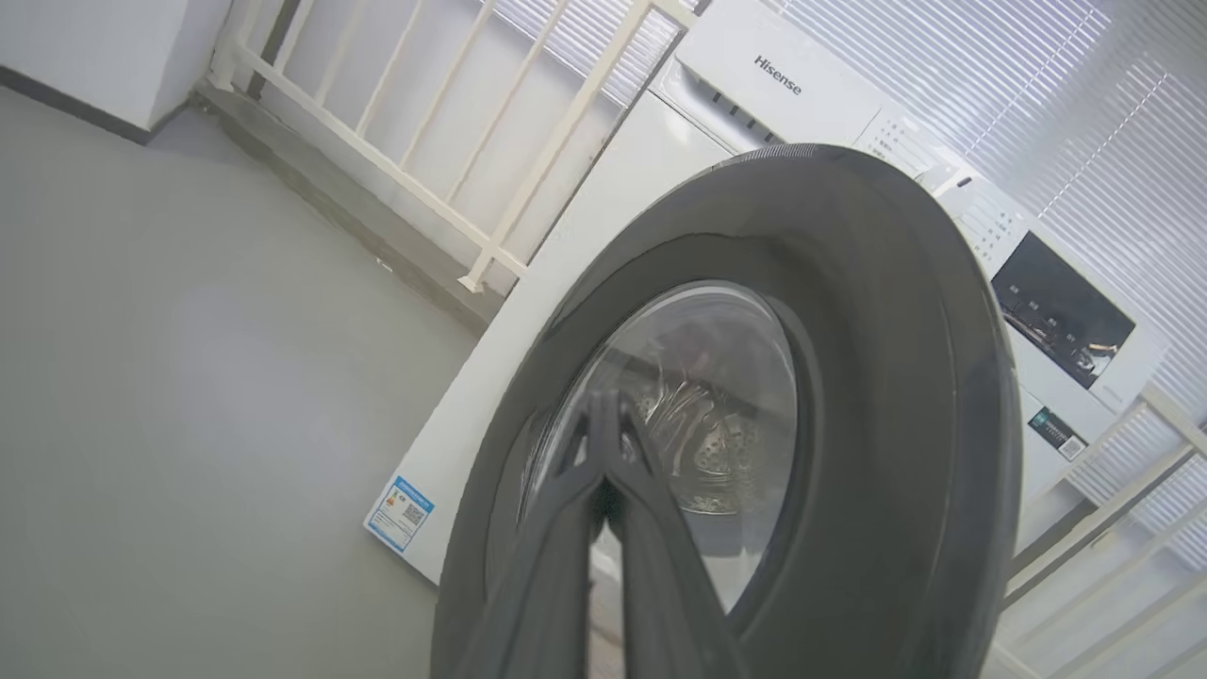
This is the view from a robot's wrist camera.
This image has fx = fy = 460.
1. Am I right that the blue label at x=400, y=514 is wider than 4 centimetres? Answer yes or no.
Yes
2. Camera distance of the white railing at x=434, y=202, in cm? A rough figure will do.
158
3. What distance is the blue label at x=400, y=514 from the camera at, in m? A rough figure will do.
0.68
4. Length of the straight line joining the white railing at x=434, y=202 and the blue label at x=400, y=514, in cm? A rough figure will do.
123
